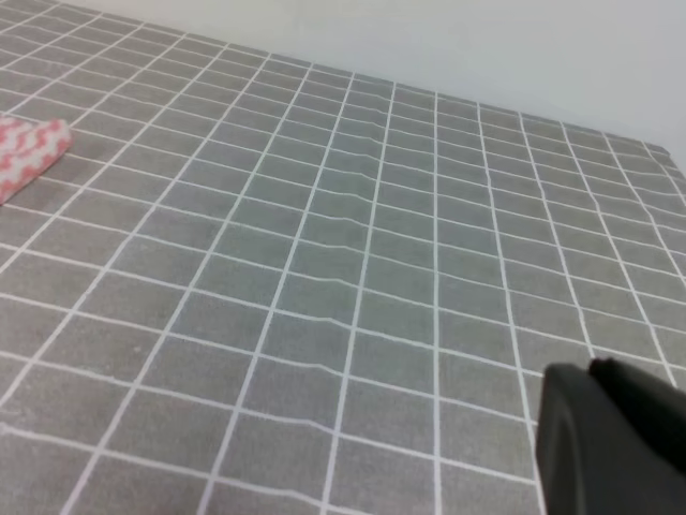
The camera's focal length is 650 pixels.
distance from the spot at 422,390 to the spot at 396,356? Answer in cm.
I get 2.6 cm.

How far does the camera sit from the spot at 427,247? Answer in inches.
Its depth is about 18.3 in.

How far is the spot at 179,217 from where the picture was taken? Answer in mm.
Maybe 429 mm.

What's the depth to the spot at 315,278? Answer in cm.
It's 40.3 cm away.

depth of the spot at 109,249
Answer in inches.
The camera is 15.1 in from the spot at 109,249.

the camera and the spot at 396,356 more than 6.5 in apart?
Yes

